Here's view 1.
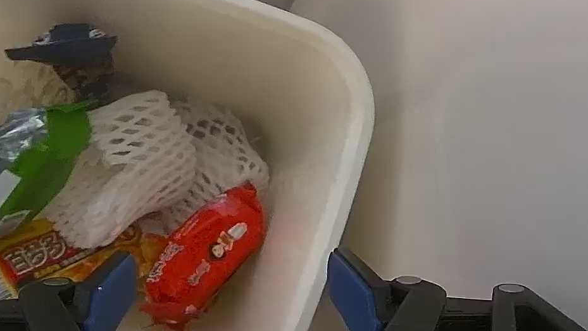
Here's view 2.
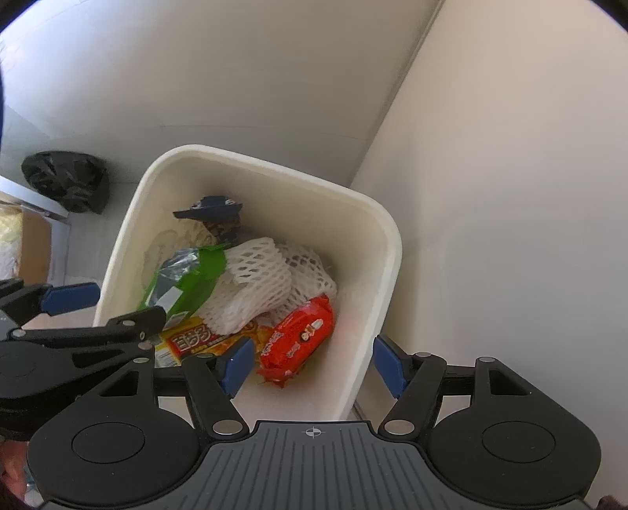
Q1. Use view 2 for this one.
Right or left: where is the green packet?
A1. Left.

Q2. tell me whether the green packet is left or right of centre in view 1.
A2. Left.

